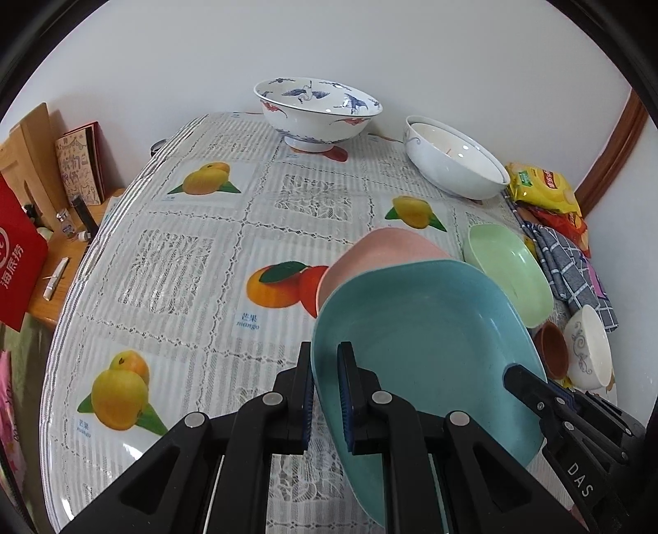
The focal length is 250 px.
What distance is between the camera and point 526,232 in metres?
0.347

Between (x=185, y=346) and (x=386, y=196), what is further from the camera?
(x=386, y=196)

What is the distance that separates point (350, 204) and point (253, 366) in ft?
0.640

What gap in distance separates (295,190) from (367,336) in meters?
0.195

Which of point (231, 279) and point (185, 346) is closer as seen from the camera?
point (185, 346)

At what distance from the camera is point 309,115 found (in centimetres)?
23.8

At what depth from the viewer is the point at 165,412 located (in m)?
0.133

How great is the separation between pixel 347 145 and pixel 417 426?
399 millimetres

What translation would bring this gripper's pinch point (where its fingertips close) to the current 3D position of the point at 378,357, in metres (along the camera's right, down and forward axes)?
(0.031, 0.006, 0.010)

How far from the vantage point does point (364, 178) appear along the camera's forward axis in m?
0.309

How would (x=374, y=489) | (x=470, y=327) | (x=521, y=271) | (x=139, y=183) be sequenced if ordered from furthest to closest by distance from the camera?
(x=521, y=271) > (x=139, y=183) > (x=470, y=327) > (x=374, y=489)

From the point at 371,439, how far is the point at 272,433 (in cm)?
3.0

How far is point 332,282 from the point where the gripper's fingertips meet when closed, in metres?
0.070

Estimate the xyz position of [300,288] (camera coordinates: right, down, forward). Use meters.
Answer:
(-0.020, 0.002, 0.207)

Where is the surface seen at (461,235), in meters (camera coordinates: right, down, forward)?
(0.176, -0.065, 0.289)

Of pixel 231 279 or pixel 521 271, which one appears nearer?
pixel 231 279

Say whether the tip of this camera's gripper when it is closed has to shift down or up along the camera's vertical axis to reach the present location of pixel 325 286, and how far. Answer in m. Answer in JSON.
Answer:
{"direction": "up", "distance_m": 0.034}

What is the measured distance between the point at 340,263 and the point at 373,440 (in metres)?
0.146

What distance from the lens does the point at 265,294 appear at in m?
0.197

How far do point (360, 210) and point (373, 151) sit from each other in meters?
0.171

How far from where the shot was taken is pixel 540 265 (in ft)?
1.038

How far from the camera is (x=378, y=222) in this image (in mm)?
262

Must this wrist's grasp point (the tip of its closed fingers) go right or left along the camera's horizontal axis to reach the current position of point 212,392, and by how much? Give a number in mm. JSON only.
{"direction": "left", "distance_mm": 77}

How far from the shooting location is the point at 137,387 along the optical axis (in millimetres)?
135

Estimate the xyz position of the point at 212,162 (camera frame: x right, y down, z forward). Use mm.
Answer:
(-144, -159, 274)

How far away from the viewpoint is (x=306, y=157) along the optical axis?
311 millimetres

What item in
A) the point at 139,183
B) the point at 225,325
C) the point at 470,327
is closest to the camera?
the point at 470,327
